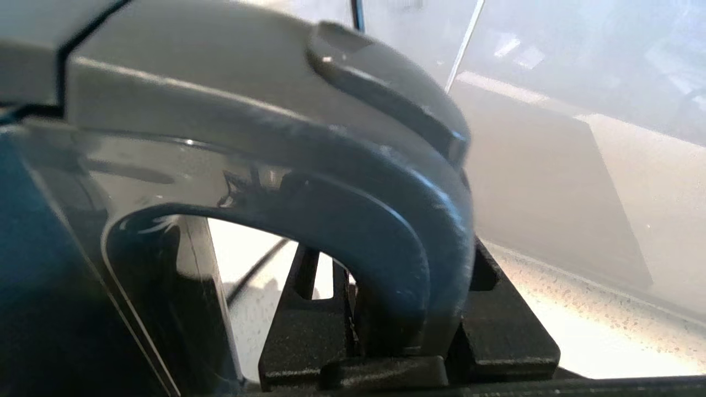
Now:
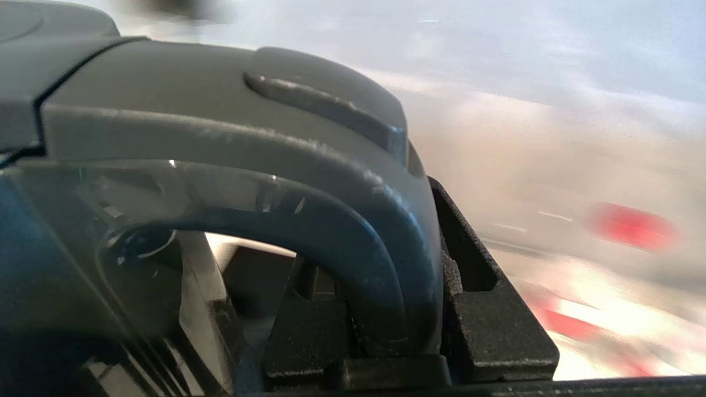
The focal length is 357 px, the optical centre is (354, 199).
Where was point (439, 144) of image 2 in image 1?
out of view
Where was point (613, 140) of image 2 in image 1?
out of view
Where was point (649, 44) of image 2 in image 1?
out of view
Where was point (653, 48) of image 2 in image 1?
out of view
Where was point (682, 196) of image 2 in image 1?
out of view
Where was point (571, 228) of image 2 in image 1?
out of view
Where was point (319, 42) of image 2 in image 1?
out of view
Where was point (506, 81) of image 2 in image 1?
out of view
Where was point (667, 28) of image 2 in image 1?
out of view
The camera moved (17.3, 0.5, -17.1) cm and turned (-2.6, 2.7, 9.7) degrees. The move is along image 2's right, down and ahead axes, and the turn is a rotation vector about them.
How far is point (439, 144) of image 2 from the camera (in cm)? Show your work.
Match in image 1: out of view, so can't triangulate
Depth by eye ~ 37.7 cm
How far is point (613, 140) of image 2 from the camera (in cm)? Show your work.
Match in image 1: out of view, so can't triangulate
Depth by eye ~ 33.1 cm
